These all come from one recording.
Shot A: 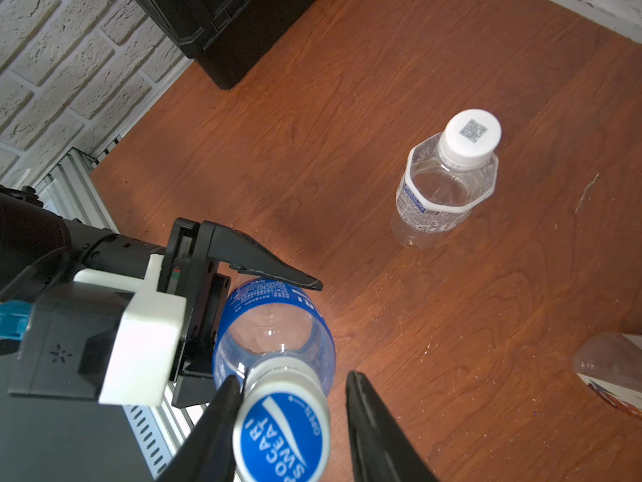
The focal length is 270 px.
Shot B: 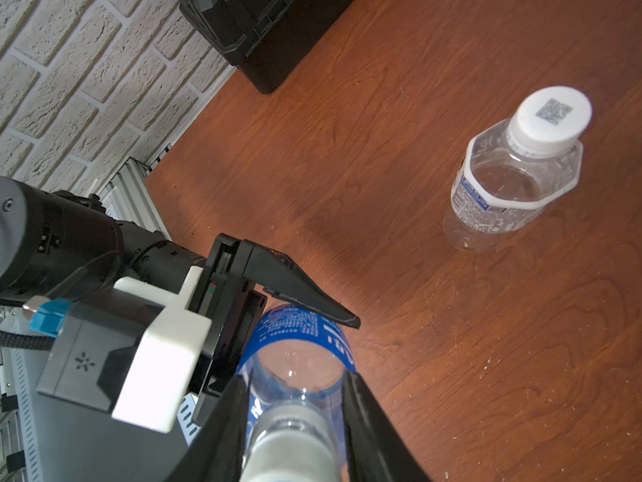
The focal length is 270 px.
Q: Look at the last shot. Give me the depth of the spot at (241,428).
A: The spot at (241,428) has a depth from the camera of 84 millimetres.
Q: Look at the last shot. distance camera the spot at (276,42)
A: The spot at (276,42) is at a depth of 420 millimetres.
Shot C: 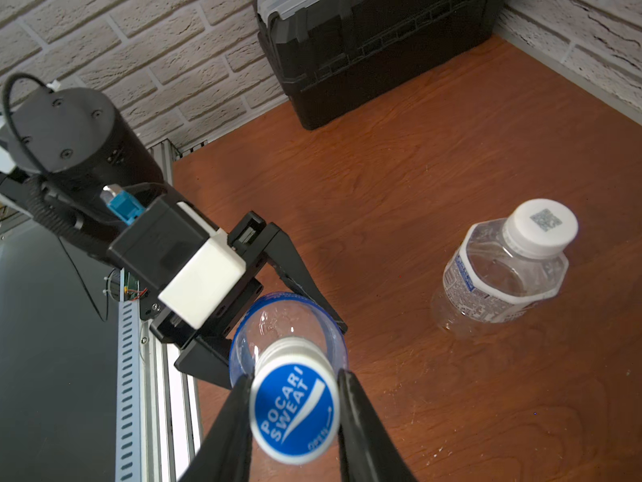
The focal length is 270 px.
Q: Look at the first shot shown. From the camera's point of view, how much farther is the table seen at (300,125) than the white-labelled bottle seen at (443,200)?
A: Taking the white-labelled bottle seen at (443,200) as the reference, the table seen at (300,125) is farther away by 229 millimetres.
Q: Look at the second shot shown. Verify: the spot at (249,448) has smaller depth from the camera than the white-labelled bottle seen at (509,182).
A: Yep
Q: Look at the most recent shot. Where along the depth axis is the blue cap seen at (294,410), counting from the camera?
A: The blue cap seen at (294,410) appears at a camera distance of 80 millimetres.
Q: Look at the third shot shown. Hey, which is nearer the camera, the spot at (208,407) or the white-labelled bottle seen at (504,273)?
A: The nearer to the camera, of the spot at (208,407) and the white-labelled bottle seen at (504,273), is the white-labelled bottle seen at (504,273).
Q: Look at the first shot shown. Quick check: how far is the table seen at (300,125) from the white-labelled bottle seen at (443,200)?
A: As the crow flies, the table seen at (300,125) to the white-labelled bottle seen at (443,200) is 299 millimetres.
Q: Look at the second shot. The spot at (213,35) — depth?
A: Seen from the camera, the spot at (213,35) lies at a depth of 384 millimetres.
